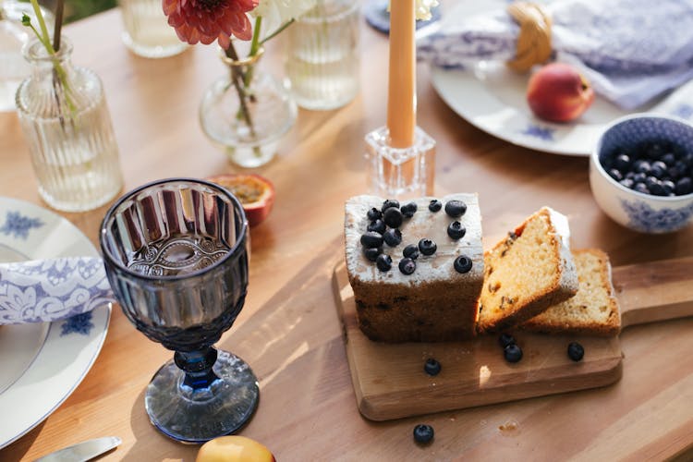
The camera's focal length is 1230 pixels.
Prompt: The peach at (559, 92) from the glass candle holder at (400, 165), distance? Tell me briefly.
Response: ~6.1 inches

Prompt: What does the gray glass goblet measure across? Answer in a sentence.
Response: I'd put it at 3.1 inches.

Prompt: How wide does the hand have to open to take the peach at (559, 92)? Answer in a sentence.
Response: I'd estimate 2.1 inches.

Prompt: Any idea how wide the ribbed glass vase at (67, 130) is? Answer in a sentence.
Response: I'd say 2.5 inches.

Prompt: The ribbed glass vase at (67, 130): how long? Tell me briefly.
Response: About 5.1 inches, I think.

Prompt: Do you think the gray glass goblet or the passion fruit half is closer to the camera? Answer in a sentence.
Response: I'd say the gray glass goblet.

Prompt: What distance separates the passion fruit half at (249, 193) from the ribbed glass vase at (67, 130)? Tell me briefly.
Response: Around 5.6 inches, point to point.

